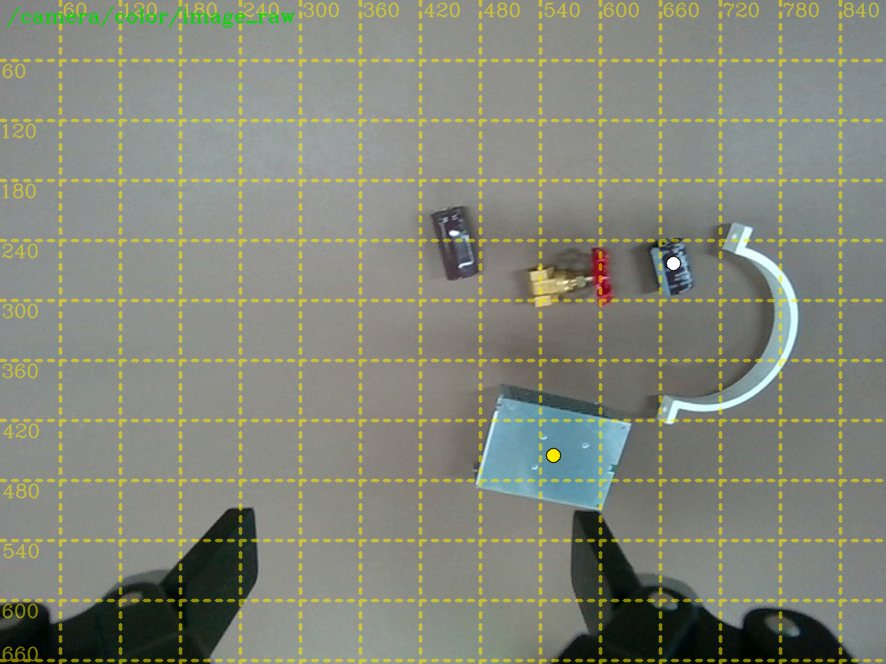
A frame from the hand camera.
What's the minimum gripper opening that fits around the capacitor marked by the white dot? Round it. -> ~3 centimetres.
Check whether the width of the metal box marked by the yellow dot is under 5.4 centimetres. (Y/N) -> N.
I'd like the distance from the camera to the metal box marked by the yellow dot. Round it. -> ~52 centimetres.
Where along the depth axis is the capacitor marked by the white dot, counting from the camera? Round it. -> ~48 centimetres.
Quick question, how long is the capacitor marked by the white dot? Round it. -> ~5 centimetres.
